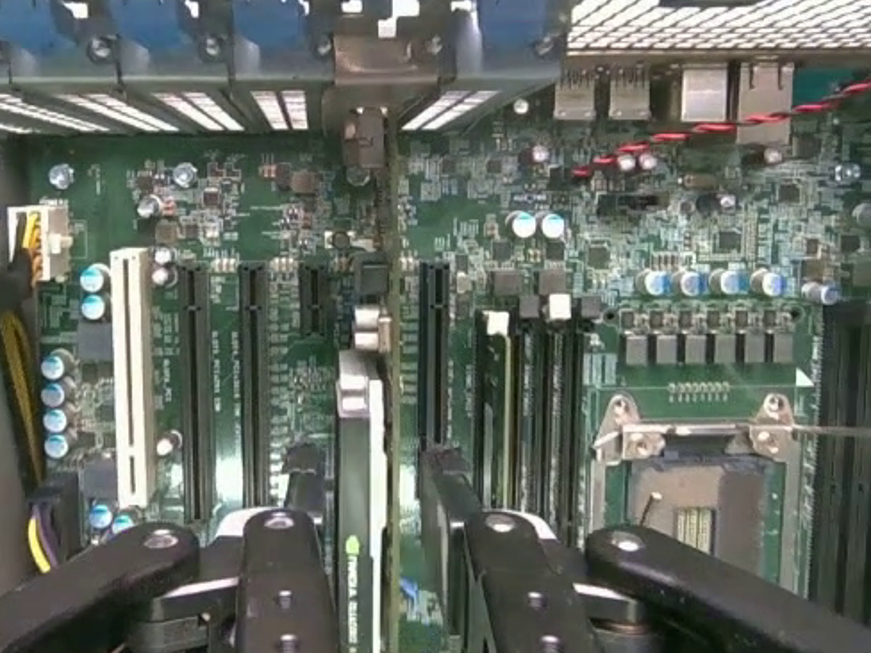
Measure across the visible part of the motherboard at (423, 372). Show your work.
Physical span ~ 27.3 cm
Edges: (43, 420), (823, 323)
Apparent span = sqrt((823 - 43)**2 + (420 - 323)**2) = 786 px
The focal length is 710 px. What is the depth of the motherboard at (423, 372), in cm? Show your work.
Distance = focal length * physical span / apparent span = 710 * 27.3 / 786 = 24.7 cm
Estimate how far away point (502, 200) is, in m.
0.24
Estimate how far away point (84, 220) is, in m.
0.24
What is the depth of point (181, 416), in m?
0.24
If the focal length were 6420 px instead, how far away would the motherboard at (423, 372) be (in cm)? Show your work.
Distance = focal length * physical span / apparent span = 6420 * 27.3 / 786 = 223.0 cm
